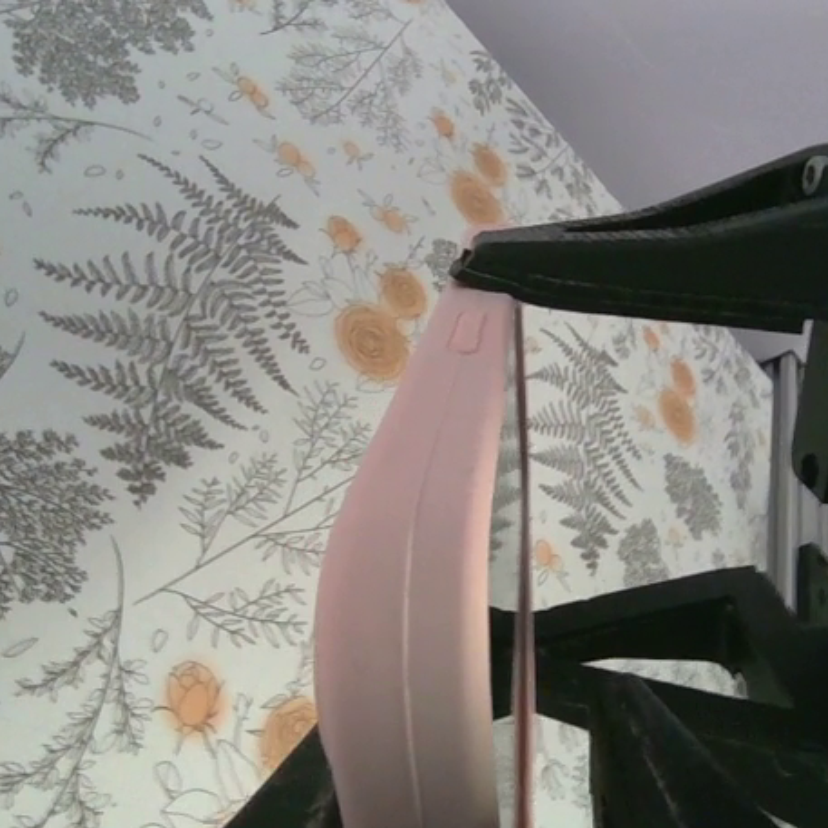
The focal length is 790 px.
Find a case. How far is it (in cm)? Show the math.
Position in the image: (417, 598)
Endpoints: (321, 576), (487, 579)
Span in the image = sqrt((487 - 321)^2 + (579 - 576)^2) = 166 px
Real span ≈ 1.4 cm
Depth = focal length * real span / span in the image = 790 * 1.4 / 166 = 6.7 cm
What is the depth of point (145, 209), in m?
0.301
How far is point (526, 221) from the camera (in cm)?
49.4
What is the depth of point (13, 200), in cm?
26.6
